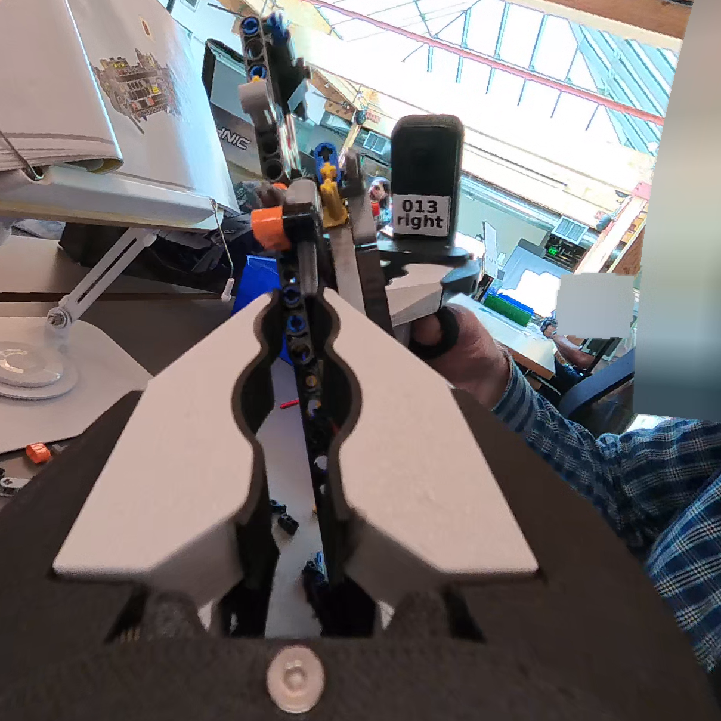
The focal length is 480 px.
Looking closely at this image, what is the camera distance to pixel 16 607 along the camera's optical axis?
0.055 metres

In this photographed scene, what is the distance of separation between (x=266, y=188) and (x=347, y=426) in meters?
0.079

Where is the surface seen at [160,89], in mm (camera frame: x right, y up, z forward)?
(-166, 221, 365)

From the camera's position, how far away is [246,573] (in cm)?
7.5

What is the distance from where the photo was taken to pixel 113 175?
283mm

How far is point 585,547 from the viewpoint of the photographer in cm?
7.2

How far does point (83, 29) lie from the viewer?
0.939 ft

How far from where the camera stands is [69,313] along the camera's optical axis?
0.406 m

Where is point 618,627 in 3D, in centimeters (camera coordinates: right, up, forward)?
(3.0, -3.2, 6.3)

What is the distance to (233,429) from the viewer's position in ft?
0.273

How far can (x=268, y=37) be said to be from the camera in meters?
0.144

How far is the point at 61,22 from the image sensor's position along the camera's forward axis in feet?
0.746

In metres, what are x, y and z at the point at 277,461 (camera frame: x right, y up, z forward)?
(-0.081, -0.092, 0.435)

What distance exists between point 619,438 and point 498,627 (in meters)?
0.485
